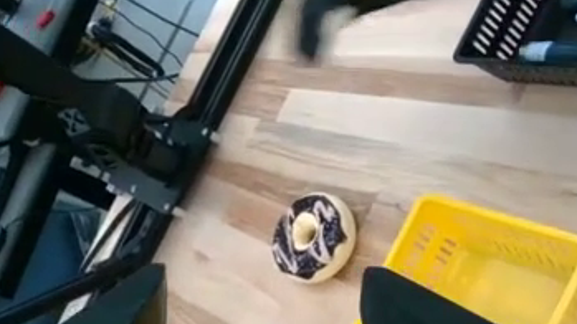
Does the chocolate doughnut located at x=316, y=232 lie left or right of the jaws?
right
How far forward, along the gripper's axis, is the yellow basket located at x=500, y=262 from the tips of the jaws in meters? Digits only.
0.233
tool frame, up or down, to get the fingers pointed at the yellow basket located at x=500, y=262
down
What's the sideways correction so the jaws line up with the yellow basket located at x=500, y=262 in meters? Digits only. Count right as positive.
+0.185
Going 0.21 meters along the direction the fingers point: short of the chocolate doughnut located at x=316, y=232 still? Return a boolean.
True
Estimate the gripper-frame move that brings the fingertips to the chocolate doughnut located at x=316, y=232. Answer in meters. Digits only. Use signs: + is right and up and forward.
[+0.077, -0.140, +0.334]
